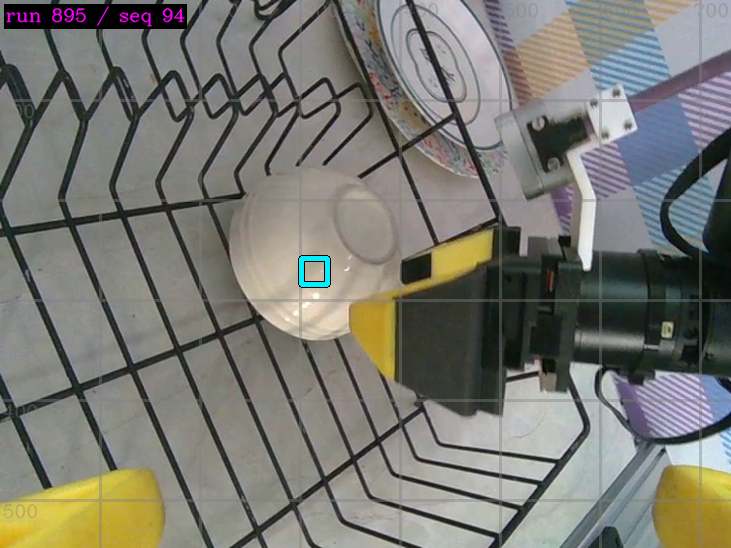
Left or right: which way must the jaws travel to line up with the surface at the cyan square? left
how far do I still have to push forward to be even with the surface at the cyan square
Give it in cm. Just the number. 19.2
